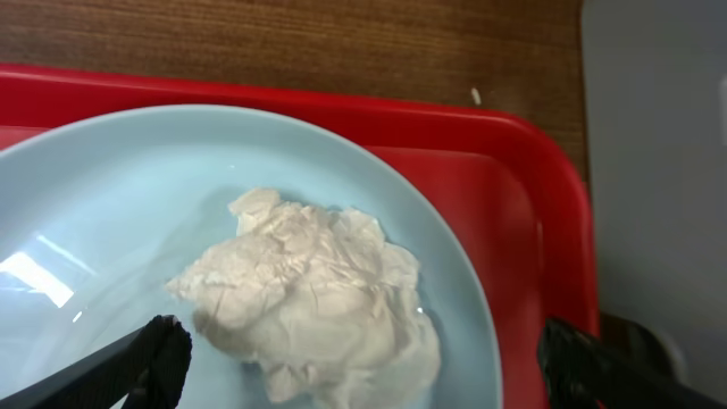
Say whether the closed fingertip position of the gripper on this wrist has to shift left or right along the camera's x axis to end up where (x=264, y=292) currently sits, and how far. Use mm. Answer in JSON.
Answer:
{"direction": "left", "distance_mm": 27}

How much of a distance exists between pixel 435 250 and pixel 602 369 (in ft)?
0.225

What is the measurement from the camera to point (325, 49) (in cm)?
14.6

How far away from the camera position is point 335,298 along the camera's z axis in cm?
11.0

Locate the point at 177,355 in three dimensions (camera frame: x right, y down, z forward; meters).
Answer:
(-0.046, 0.037, 0.091)

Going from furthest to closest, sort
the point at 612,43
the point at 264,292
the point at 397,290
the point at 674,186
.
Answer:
1. the point at 612,43
2. the point at 674,186
3. the point at 397,290
4. the point at 264,292

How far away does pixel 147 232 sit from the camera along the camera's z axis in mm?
118

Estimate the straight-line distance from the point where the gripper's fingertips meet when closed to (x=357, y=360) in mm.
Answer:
23

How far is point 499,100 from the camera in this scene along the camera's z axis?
0.556 feet

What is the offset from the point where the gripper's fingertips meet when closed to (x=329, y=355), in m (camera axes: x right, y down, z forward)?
(-0.009, 0.011, 0.015)

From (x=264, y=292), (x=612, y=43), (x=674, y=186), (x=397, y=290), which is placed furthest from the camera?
(x=612, y=43)

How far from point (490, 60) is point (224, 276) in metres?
0.147

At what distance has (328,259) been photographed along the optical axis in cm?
11.2

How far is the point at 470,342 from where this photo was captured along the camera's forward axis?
13.5 centimetres

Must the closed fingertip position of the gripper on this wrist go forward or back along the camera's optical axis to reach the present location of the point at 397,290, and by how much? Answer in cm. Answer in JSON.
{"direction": "forward", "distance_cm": 3.1}

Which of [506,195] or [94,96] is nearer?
[94,96]

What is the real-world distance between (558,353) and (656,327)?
0.341 ft

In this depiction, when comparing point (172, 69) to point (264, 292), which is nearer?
point (264, 292)

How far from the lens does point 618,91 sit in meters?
0.167

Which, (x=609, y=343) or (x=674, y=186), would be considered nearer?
(x=674, y=186)

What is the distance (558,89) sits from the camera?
0.592ft

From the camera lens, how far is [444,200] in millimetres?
153

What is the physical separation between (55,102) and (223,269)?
7.0 centimetres

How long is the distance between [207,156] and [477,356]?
4.68 inches

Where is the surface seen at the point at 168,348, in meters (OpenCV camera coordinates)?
(-0.046, 0.034, 0.087)

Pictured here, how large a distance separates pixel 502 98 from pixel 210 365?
0.530 ft

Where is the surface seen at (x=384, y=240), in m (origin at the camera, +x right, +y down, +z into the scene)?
(0.007, 0.012, 0.133)
